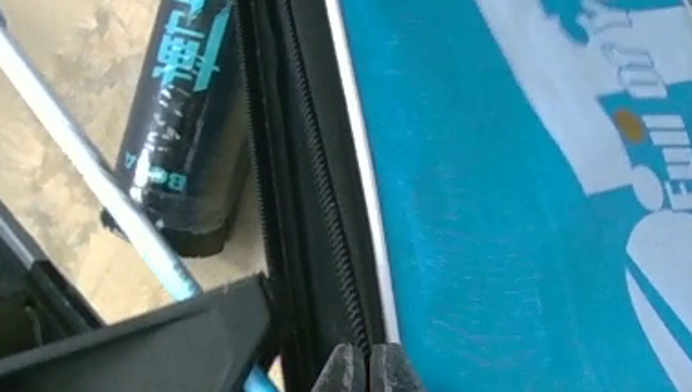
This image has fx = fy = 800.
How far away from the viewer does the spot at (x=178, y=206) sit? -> 0.412 meters.
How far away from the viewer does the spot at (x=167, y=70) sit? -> 0.398 meters.
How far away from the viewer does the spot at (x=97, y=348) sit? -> 0.195 meters.
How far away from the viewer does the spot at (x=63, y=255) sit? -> 0.558 meters.
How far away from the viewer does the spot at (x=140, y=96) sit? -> 0.413 meters.
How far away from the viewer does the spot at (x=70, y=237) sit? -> 0.552 meters.
